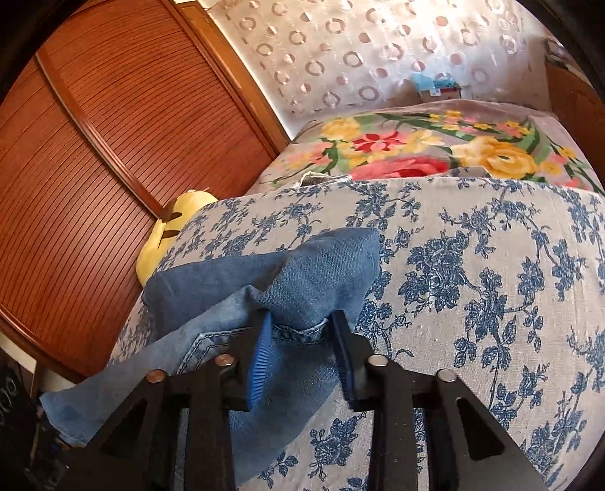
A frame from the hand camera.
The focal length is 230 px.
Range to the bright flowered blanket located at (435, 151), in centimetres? The depth is 64.2 centimetres.
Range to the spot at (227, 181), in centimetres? The depth is 97.0 centimetres.
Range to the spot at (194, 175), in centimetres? The depth is 83.5 centimetres.
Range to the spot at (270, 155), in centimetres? The depth is 118.0 centimetres.
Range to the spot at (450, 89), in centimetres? The depth is 97.2 centimetres.
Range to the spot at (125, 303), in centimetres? The depth is 66.7 centimetres.
